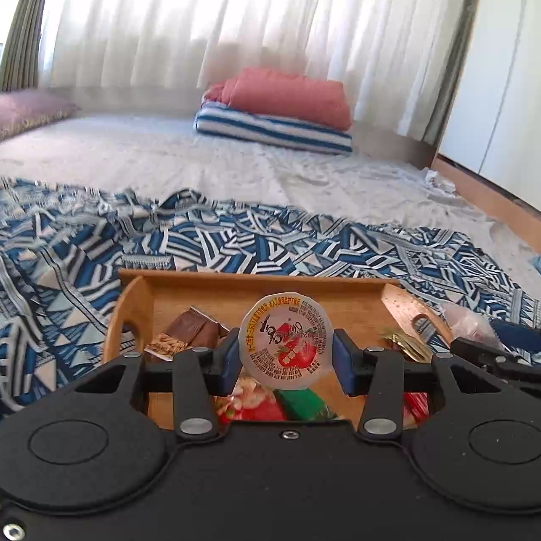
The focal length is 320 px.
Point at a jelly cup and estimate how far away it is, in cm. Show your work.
Position in the image: (286, 341)
Edges: (286, 292), (286, 390)
Span in pixels = 390 - 292 = 98 px
Real span ~ 4.6 cm
Depth = focal length * real span / span in pixels = 320 * 4.6 / 98 = 15.0 cm
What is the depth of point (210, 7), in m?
1.08
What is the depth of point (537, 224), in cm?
92.7
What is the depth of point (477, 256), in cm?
67.6
